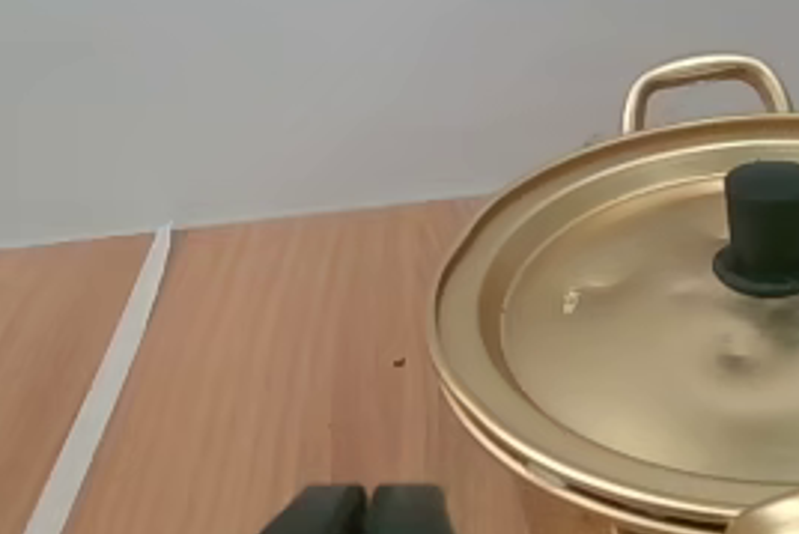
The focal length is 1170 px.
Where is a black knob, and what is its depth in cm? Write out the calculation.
Position in the image: (767, 261)
Endpoints: (772, 162), (772, 296)
Apparent span = 296 - 162 = 134 px
Actual span: about 3.1 cm
Depth = focal length * actual span / apparent span = 1170 * 3.1 / 134 = 27.1 cm
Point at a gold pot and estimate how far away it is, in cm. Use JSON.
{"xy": [794, 365], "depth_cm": 25.2}
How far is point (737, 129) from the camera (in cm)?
35.3
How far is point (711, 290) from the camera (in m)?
0.275
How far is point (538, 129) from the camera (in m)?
0.485
